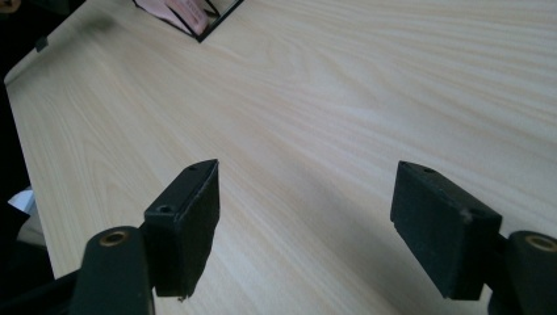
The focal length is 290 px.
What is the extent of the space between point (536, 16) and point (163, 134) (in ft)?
0.869

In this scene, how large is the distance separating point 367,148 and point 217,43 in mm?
187

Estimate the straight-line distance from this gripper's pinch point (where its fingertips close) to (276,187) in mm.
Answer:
67

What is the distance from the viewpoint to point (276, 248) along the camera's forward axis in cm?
15.9

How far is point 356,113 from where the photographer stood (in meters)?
0.178

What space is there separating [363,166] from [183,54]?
0.734 feet

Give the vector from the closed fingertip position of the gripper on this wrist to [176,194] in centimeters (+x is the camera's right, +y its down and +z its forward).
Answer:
(-3.6, 0.3, -3.7)

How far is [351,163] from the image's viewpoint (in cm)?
16.4

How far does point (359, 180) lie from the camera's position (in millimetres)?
158

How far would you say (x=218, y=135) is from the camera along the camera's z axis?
217 mm

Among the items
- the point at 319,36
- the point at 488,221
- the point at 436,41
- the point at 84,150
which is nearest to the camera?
the point at 488,221

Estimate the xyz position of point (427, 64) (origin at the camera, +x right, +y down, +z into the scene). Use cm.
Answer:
(9.2, -5.7, 17.4)

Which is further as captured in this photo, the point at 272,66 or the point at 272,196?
the point at 272,66

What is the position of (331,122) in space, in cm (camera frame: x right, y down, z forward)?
(3.4, -2.2, 18.2)

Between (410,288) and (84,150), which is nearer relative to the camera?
(410,288)

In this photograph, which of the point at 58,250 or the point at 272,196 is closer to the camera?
the point at 272,196

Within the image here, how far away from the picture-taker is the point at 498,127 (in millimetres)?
142

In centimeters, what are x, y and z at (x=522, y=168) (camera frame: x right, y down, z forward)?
(11.2, 0.5, 13.0)

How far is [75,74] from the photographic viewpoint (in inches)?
14.83

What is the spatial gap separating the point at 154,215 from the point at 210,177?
0.081 ft

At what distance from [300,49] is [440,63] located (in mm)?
101

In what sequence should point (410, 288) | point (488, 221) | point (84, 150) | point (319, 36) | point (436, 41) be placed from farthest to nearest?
point (84, 150) → point (319, 36) → point (436, 41) → point (410, 288) → point (488, 221)

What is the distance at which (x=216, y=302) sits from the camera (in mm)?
159

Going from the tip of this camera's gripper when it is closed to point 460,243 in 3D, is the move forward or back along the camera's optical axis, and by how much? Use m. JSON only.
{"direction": "back", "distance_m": 0.045}

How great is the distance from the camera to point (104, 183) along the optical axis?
24.5 cm

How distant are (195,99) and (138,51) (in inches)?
5.62

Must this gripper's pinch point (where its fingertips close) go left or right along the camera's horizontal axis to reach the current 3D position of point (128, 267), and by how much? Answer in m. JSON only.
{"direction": "left", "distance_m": 0.039}
